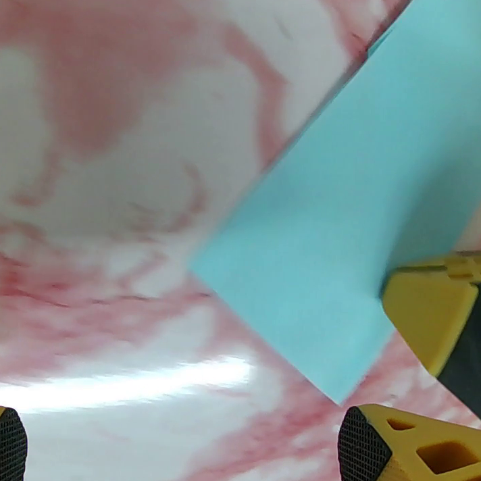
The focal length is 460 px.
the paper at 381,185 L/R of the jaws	right
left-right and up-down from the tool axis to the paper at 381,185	right by 8.2 centimeters, up by 2.0 centimeters
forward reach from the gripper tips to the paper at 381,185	7.6 centimeters
